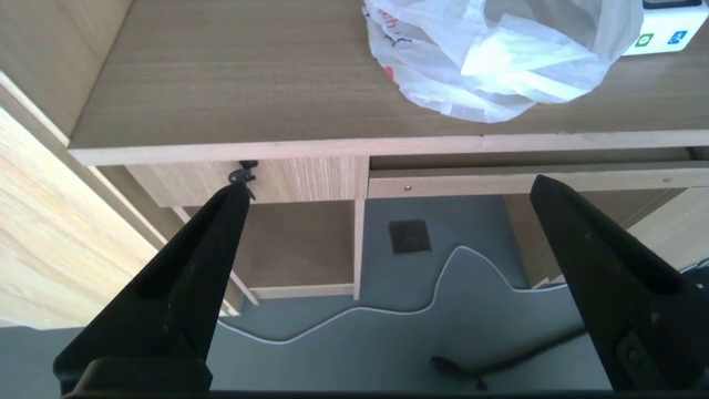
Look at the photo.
I need to know: is the point at (568, 115) nearer the camera than the point at (161, 222) is? Reply YES or NO.
YES
What is the distance between the camera and the point at (399, 110)?
approximately 40.6 cm
Distance of the scanner at (676, 27) from the lens?
approximately 44.7 cm
In the actual world, the scanner at (676, 27) is how far from the point at (174, 172)?
approximately 62.4 cm
Between the point at (441, 284) and the point at (568, 115), how far is it?
approximately 69.1 cm
